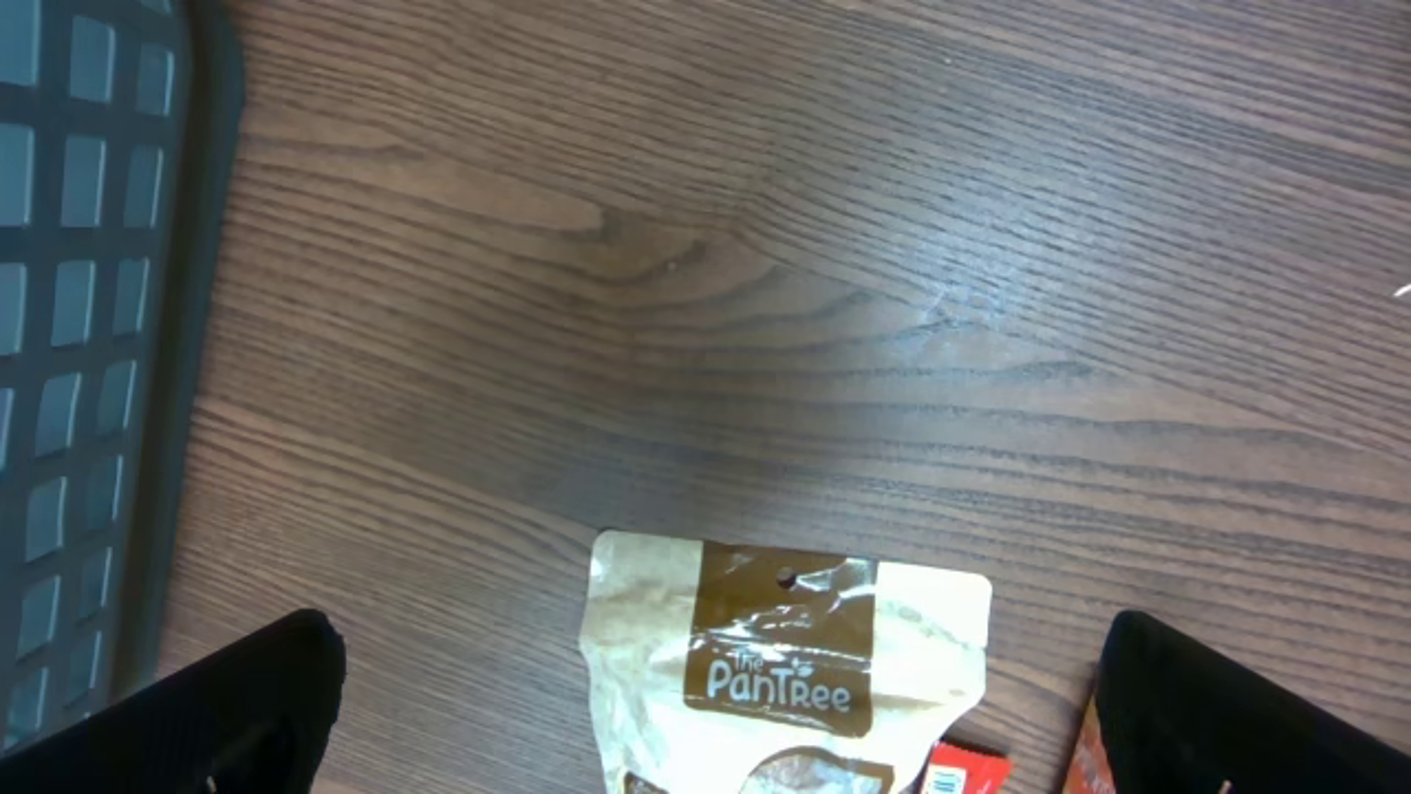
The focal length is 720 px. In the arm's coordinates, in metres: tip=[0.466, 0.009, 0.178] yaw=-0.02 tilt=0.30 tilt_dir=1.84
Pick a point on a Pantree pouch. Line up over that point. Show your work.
Pantree pouch: pixel (785, 662)
Where the gripper would land: (749, 409)
Gap right in the image ≈ 0.016 m
Gap up in the image ≈ -0.094 m
Image right, in the arm's axes = (cos(yaw), sin(yaw)) = (cos(-0.02), sin(-0.02)) = (1.000, -0.020)
Image up, in the arm's axes = (-sin(yaw), cos(yaw)) = (0.020, 1.000)
Move = gap right · image right + gap up · image up = 0.016 · (1.000, -0.020) + (-0.094) · (0.020, 1.000) = (0.014, -0.094) m
New position = tip + move = (0.466, 0.009) + (0.014, -0.094) = (0.480, -0.085) m
Distance to move = √(0.014² + (-0.094)²) = 0.095 m
Lined up to begin with (within 0.02 m)? 0.095 ≥ 0.02, so no
